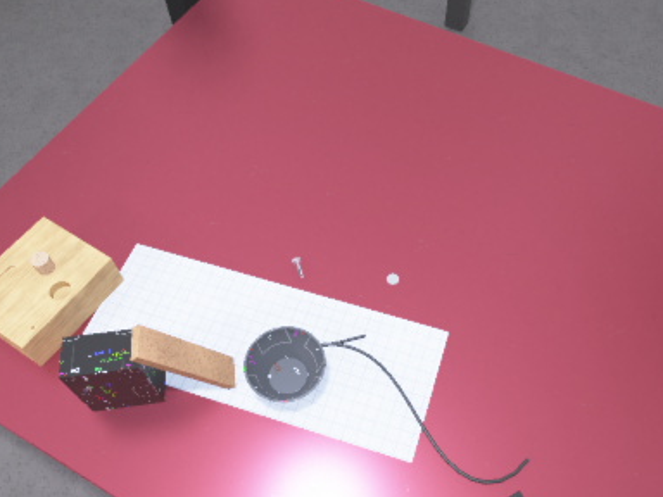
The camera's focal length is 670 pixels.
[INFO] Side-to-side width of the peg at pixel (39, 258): 0.027 m
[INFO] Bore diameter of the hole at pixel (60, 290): 0.033 m
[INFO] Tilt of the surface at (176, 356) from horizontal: 54°
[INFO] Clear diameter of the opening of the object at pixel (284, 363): 0.112 m
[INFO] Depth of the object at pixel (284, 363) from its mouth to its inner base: 0.047 m
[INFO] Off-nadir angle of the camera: 33°
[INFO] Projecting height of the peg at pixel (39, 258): 0.027 m
